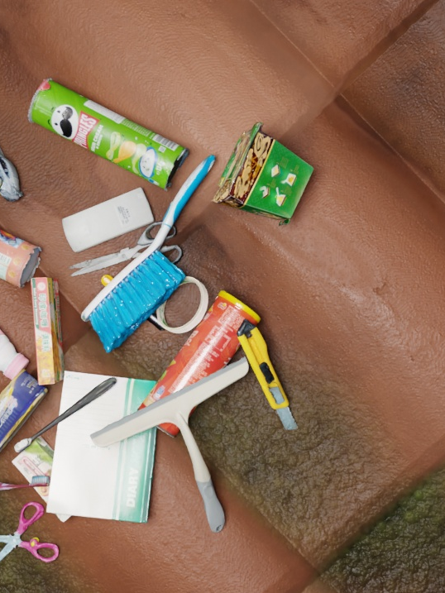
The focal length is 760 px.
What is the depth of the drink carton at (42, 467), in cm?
114.6
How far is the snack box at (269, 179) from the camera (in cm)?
108.3
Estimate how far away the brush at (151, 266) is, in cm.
110.9
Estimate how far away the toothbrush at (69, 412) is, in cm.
111.9
